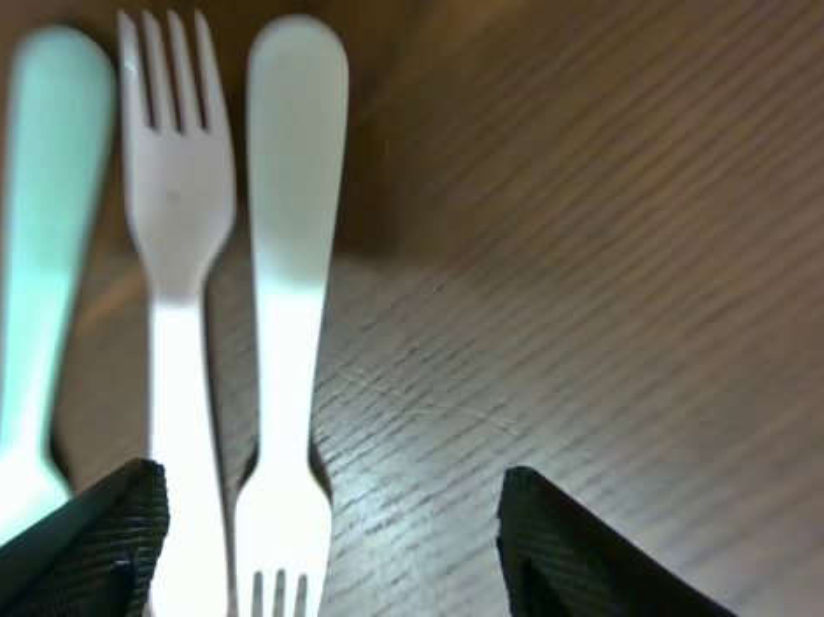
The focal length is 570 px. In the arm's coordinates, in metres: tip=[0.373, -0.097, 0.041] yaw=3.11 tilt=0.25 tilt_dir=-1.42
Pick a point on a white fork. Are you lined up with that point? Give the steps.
White fork: pixel (181, 205)
Spot straight below the gripper: (339, 395)
Gap right in the image ≈ -0.039 m
Gap up in the image ≈ 0.049 m
Image right, in the arm's axes = (cos(yaw), sin(yaw)) = (cos(3.11), sin(3.11)) = (-1.000, 0.032)
Image up, in the arm's axes = (-sin(yaw), cos(yaw)) = (-0.032, -1.000)
Move = gap right * image right + gap up * image up = -0.039 * (-1.000, 0.032) + 0.049 * (-0.032, -1.000) = (0.037, -0.050) m
Target = tip + move = (0.373, -0.097) + (0.037, -0.050) = (0.410, -0.147) m
Length of the move = sqrt(0.037^2 + (-0.050)^2) = 0.062 m
Lined up (within 0.02 m)? 0.062 >= 0.02, so no
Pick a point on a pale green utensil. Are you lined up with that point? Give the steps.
Pale green utensil: pixel (63, 85)
Spot straight below the gripper: (339, 395)
Gap right in the image ≈ -0.065 m
Gap up in the image ≈ 0.077 m
Image right, in the arm's axes = (cos(yaw), sin(yaw)) = (cos(3.11), sin(3.11)) = (-1.000, 0.032)
Image up, in the arm's axes = (-sin(yaw), cos(yaw)) = (-0.032, -1.000)
Move = gap right * image right + gap up * image up = -0.065 * (-1.000, 0.032) + 0.077 * (-0.032, -1.000) = (0.063, -0.079) m
Target = tip + move = (0.373, -0.097) + (0.063, -0.079) = (0.436, -0.176) m
Length of the move = sqrt(0.063^2 + (-0.079)^2) = 0.101 m
Lined up (within 0.02 m)? 0.101 >= 0.02, so no
